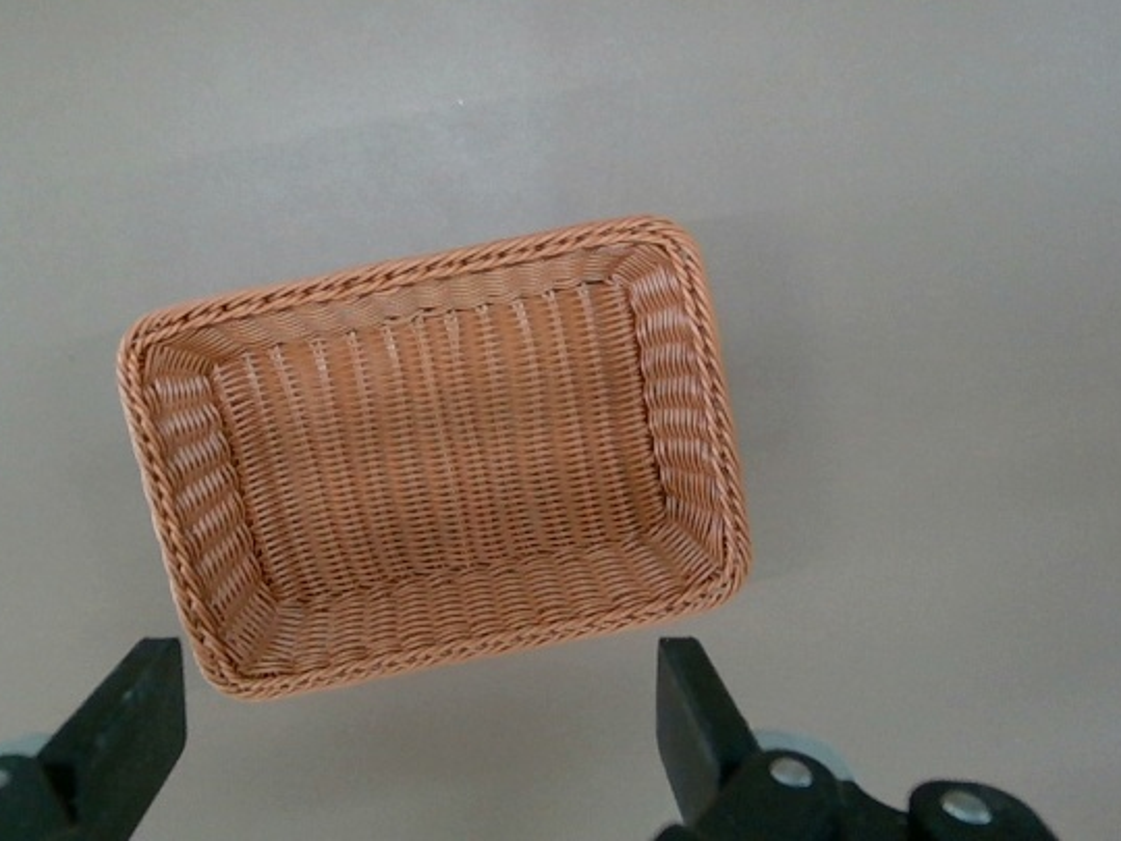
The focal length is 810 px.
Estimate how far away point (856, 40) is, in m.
0.475
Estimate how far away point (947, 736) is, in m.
0.544
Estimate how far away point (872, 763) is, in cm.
54.6
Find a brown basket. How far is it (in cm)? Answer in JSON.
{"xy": [455, 455], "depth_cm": 49.9}
